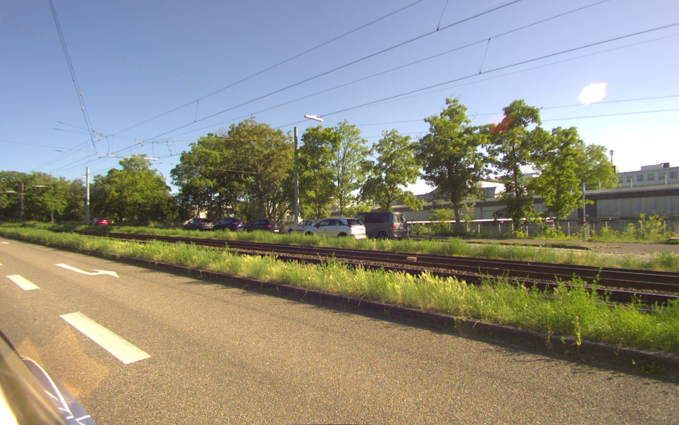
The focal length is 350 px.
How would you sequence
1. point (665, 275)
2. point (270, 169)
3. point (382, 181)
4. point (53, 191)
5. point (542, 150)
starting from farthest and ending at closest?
point (53, 191) → point (270, 169) → point (382, 181) → point (542, 150) → point (665, 275)

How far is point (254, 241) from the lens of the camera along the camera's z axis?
67.3ft

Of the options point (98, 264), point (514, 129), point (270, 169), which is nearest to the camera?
point (98, 264)

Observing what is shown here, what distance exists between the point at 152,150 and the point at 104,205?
5589cm

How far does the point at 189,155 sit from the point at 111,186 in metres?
38.9

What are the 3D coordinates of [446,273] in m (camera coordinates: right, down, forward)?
(2.72, 1.47, 8.59)

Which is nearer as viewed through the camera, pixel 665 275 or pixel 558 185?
pixel 665 275

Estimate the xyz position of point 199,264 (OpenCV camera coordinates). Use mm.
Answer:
(-3513, 1335, 9202)

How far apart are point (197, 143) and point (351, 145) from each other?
91.9 ft

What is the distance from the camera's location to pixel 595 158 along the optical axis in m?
77.1

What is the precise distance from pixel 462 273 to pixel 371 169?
27.4 metres

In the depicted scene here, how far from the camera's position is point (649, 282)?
7312 millimetres

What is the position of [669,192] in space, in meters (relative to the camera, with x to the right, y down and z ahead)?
(32.99, -1.78, 34.75)

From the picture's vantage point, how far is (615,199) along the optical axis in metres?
38.2

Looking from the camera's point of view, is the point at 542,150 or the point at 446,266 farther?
the point at 542,150

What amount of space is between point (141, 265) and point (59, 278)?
2301mm

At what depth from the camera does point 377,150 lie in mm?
35487

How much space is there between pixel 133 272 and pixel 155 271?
0.54 m

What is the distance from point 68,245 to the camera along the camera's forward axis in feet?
57.4

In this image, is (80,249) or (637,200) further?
(637,200)

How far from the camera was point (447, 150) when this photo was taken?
2472 cm

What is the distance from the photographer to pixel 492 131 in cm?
2727

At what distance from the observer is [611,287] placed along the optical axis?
7.14 m
